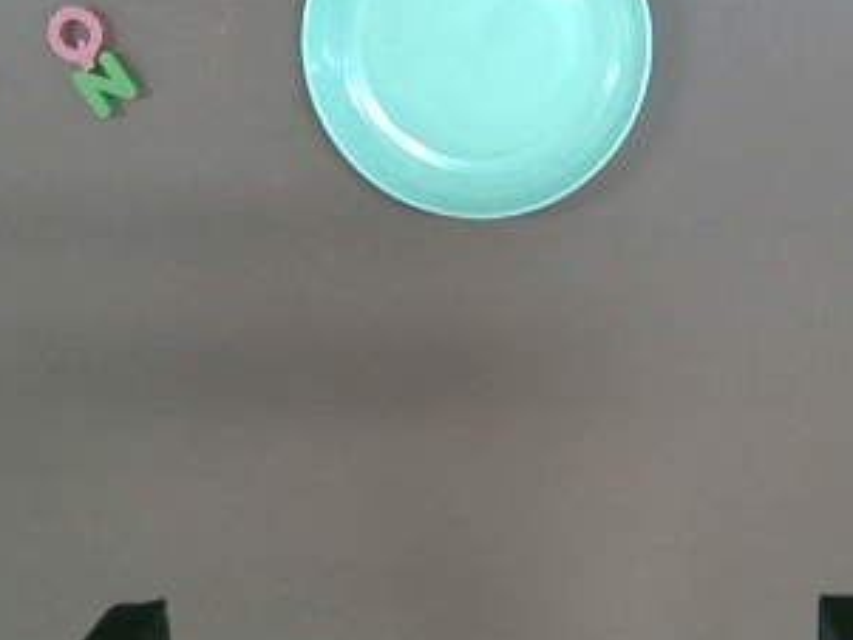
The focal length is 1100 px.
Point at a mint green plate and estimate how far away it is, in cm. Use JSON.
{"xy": [477, 15], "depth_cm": 63.7}
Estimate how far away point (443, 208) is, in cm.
64.2
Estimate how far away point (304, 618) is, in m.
0.714
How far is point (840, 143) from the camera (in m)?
0.650
